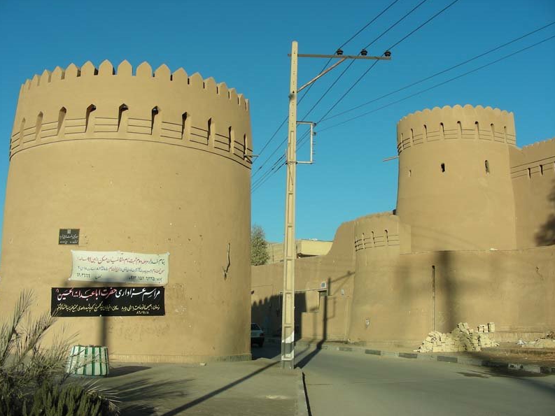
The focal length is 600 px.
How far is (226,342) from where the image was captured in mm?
16437

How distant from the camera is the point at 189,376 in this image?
478 inches

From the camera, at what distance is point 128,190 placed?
50.2 ft

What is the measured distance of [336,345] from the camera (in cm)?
2948

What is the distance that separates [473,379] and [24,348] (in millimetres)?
10534

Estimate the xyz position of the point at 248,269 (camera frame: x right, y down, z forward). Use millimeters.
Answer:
(-886, 1855, 17937)

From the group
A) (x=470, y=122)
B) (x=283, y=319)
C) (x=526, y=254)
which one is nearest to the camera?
(x=283, y=319)

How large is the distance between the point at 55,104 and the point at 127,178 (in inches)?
113

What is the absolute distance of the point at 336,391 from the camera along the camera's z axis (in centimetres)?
1173

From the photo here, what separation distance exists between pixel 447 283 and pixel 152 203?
563 inches

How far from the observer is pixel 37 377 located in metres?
6.14

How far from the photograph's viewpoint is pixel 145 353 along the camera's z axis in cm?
1471

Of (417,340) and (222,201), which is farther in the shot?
(417,340)

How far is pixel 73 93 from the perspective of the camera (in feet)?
51.4

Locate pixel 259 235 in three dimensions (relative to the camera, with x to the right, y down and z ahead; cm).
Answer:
(-187, 287, 6100)

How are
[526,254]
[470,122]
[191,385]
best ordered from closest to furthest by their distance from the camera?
[191,385], [526,254], [470,122]

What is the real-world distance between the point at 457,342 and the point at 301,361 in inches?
246

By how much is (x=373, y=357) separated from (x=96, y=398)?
17.5 meters

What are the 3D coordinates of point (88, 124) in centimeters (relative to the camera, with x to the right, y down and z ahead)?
(-495, -220, 1559)

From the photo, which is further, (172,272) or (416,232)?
(416,232)

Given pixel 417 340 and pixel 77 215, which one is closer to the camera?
pixel 77 215

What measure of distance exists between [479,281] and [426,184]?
6.42 meters

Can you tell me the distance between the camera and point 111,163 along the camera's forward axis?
604 inches
